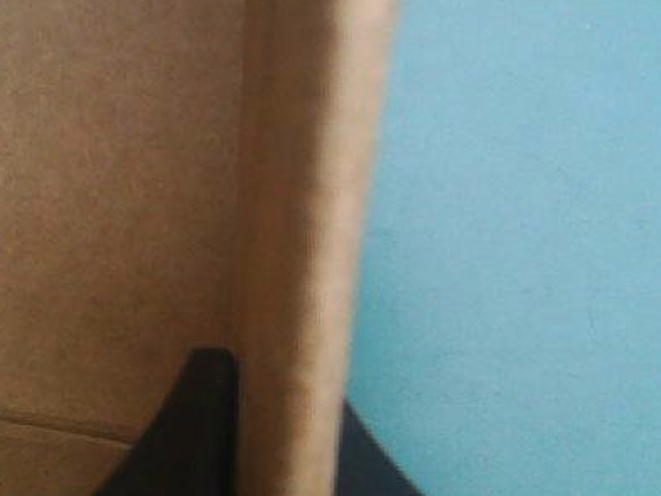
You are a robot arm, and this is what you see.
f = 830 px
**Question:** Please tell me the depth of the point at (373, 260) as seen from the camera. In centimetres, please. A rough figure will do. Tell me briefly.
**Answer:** From the viewpoint of this photo, the point at (373, 260) is 29cm away.

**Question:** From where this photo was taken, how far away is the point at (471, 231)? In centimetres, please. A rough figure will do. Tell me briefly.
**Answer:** From the viewpoint of this photo, the point at (471, 231) is 29cm away.

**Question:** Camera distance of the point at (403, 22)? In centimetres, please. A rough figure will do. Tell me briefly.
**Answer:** The point at (403, 22) is at a depth of 29cm.

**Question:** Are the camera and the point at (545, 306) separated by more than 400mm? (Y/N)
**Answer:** N

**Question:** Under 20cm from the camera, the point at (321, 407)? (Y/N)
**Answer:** Y

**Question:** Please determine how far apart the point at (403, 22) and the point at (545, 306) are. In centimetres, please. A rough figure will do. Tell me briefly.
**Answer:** The real-world distance between the point at (403, 22) and the point at (545, 306) is approximately 11cm.

